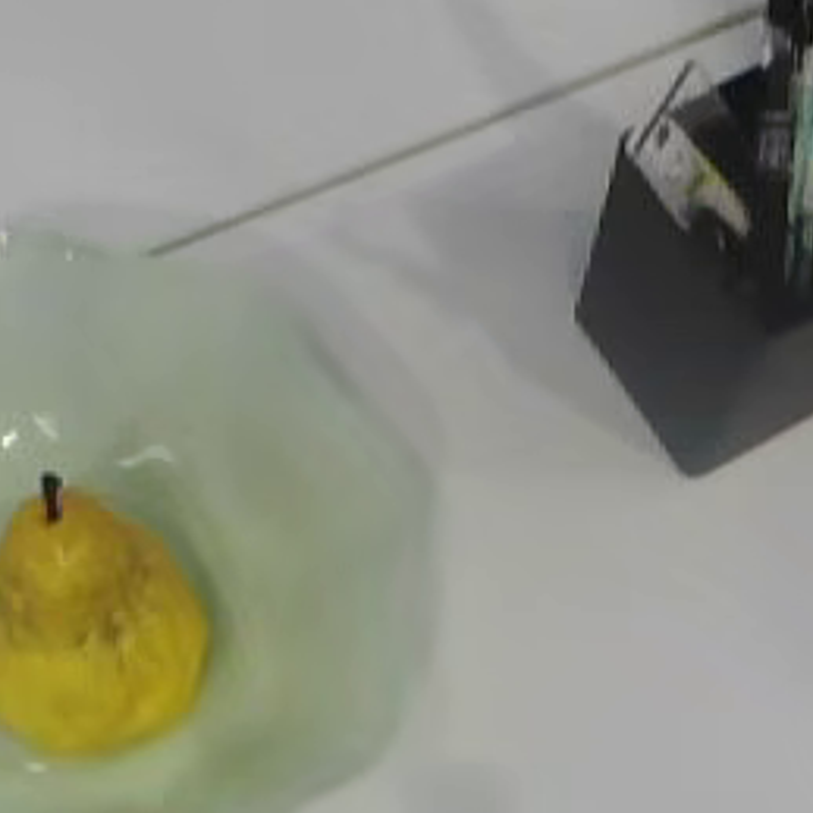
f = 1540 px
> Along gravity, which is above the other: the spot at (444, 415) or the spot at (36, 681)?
spot at (36, 681)
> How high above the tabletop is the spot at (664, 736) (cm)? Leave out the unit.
0.0
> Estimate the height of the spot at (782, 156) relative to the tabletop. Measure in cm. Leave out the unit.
8.6
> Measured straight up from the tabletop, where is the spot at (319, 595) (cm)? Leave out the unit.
2.1
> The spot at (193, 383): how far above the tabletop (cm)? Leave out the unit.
2.8
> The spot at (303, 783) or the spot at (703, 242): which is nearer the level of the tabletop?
spot at (303, 783)
